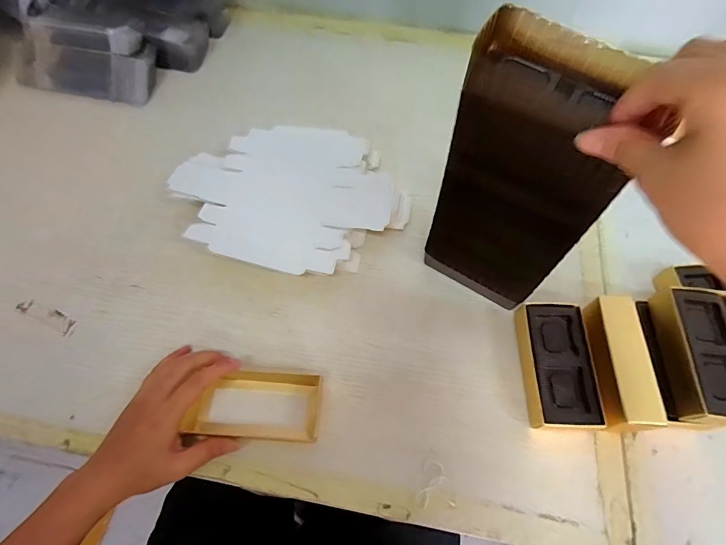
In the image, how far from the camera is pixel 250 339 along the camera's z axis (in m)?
0.40

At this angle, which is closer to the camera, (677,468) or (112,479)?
(112,479)

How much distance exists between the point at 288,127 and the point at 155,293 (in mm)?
267

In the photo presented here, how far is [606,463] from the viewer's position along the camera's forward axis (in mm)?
351

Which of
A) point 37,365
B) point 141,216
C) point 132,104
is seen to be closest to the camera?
point 37,365

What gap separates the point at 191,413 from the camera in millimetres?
364

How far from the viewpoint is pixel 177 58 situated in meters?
0.57

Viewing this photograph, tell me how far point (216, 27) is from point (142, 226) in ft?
1.22

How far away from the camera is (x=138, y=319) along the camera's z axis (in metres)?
0.41

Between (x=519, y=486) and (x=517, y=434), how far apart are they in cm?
4.2

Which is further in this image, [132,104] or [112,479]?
[132,104]

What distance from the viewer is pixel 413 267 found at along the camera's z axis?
442 mm

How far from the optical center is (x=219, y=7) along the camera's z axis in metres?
0.61

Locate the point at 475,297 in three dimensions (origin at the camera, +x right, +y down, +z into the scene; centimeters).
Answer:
(12.3, 2.7, 42.8)

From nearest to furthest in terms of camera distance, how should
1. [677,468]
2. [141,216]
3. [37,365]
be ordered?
[677,468]
[37,365]
[141,216]

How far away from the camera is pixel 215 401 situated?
37.4 centimetres

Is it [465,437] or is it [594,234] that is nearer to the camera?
[465,437]

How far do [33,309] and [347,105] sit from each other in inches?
17.65

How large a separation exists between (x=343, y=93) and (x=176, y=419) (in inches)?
18.00

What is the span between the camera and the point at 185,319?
1.369ft

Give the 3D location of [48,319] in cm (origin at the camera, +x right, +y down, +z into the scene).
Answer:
(-32.9, 4.9, 41.2)

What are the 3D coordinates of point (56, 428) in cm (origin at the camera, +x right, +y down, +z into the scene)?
(-28.2, 14.3, 36.2)

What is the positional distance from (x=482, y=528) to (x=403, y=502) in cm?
6.9
